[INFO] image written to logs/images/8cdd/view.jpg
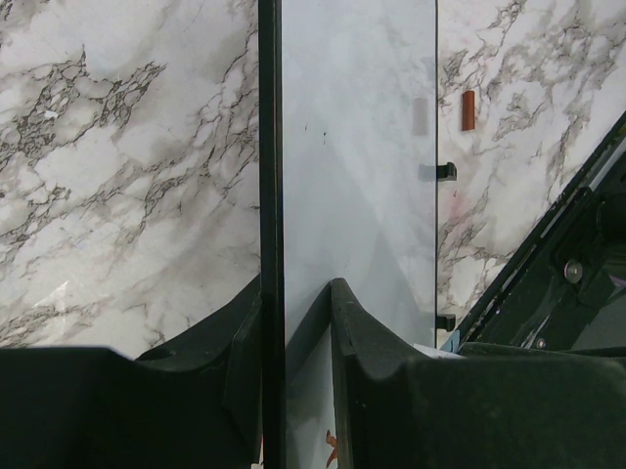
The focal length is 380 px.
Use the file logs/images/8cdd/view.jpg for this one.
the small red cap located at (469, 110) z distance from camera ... 402 mm
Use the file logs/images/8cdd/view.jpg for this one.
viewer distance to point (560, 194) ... 460 mm
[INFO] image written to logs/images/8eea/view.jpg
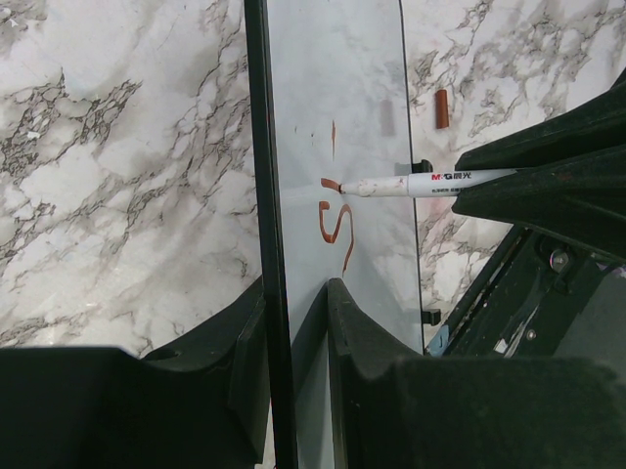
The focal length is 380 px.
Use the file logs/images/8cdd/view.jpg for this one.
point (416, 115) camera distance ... 280 mm
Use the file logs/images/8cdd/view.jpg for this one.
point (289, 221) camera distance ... 117 mm
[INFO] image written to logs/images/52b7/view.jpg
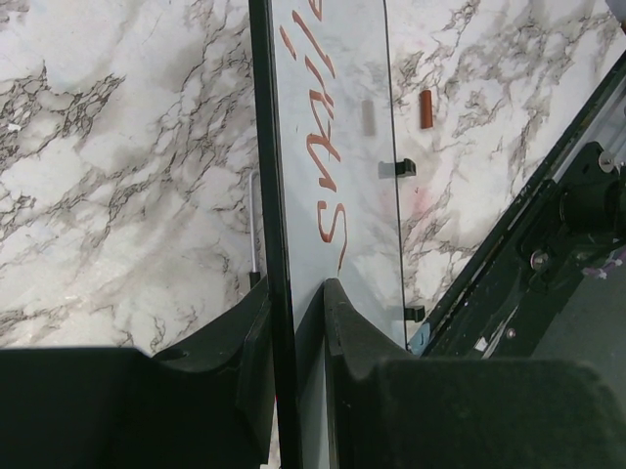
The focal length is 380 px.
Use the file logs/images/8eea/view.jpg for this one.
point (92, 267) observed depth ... 307 mm
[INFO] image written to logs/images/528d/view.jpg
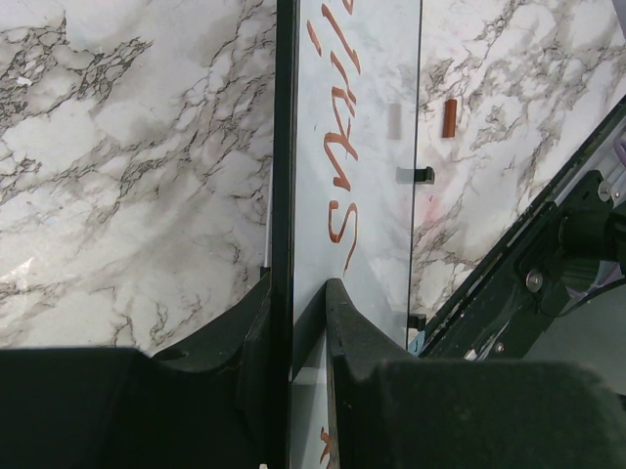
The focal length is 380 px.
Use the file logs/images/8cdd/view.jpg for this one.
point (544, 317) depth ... 455 mm
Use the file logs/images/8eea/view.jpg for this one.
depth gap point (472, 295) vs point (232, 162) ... 92 mm
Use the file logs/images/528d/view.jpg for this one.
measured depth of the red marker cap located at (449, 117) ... 415 mm
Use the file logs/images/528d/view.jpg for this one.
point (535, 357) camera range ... 503 mm
